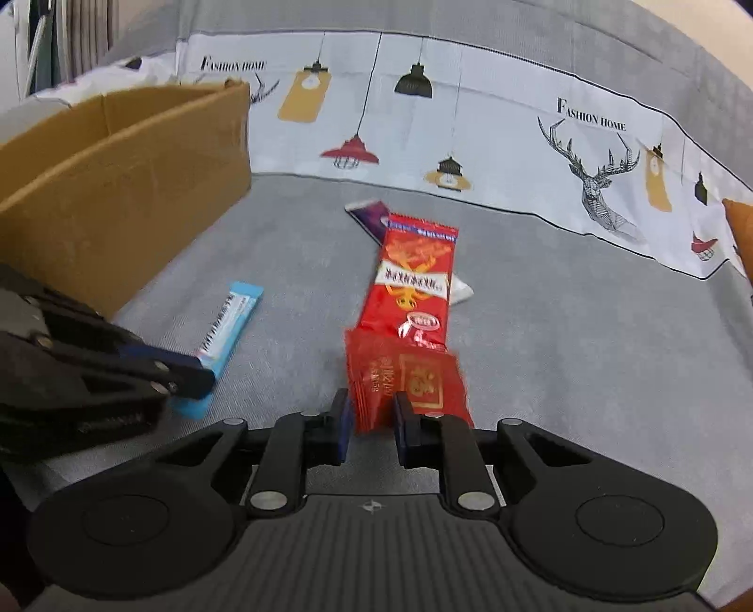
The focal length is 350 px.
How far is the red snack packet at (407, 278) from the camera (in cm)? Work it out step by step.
Physical size ≈ 5.6 cm
Edge pixels: (377, 270), (449, 290)
Size in pixels = √((449 − 377)² + (290 − 270)²) = 75 px
Depth = focal length × physical size ÷ size in pixels = 350 × 5.6 ÷ 75 = 26.1 cm
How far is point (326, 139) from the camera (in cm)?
45.1
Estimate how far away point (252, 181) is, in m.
0.397
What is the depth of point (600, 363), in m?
0.233
